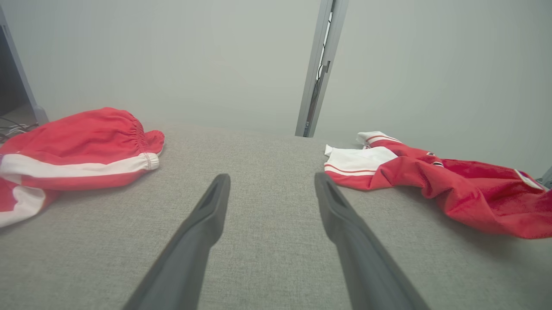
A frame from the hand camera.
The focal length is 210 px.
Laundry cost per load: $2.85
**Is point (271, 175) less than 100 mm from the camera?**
nope

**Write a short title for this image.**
Gripper Between Red and White Clothes

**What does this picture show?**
Two gripper fingers reach over a grey surface with a piece of red and white fabric on each side, in front of a pale wall.

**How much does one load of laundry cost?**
$2.85

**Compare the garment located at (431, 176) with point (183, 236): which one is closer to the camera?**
Point (183, 236) sits closer.

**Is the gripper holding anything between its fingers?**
No, it's empty.

